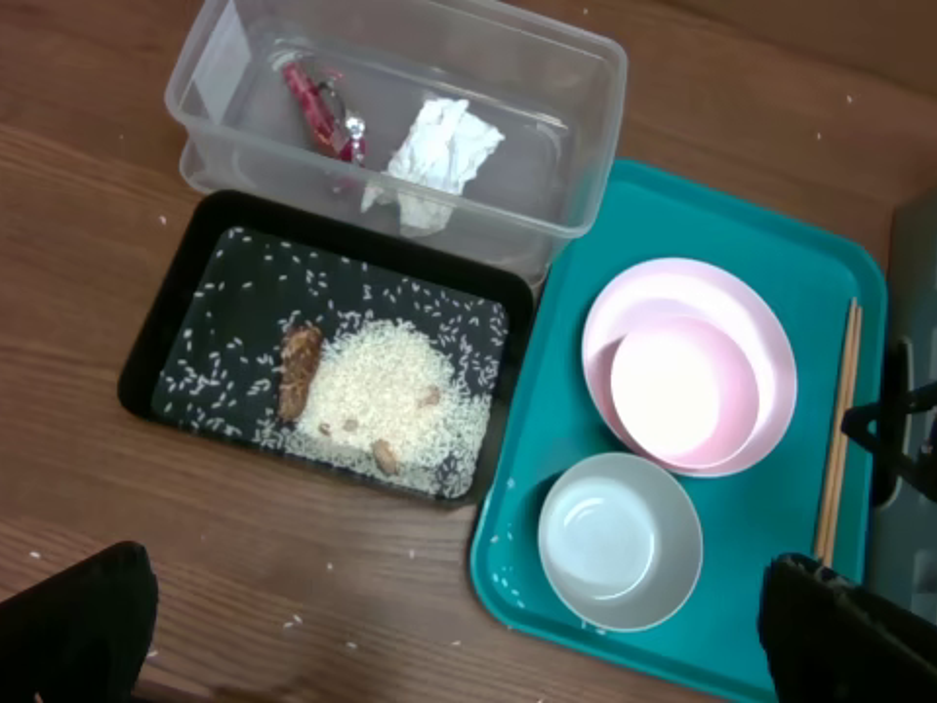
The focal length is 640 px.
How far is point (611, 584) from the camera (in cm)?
47.5
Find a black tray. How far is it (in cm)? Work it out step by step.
Position in the image: (309, 266)
Edges: (157, 296), (510, 397)
Size in the image = √((510 − 157)² + (397 − 296)²) = 367 px
Actual size ≈ 27.2 cm
Depth = focal length × actual size ÷ size in the image = 640 × 27.2 ÷ 367 = 47.4 cm
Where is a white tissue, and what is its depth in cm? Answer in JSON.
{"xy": [448, 147], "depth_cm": 54.7}
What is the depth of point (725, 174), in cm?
61.1
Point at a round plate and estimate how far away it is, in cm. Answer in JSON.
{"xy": [664, 289], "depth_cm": 54.9}
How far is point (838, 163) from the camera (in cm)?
63.7
